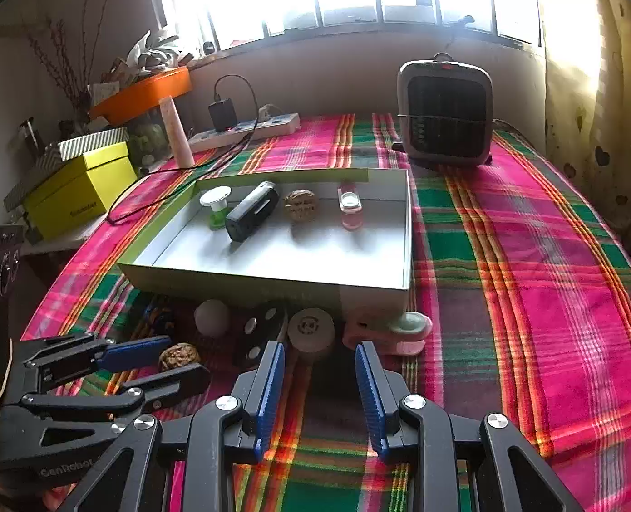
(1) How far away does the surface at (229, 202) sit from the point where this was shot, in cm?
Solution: 31.2cm.
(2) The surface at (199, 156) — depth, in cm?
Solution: 51.0cm.
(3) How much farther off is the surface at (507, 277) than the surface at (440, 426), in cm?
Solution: 11.3cm.
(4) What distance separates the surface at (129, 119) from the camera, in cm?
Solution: 50.6cm.
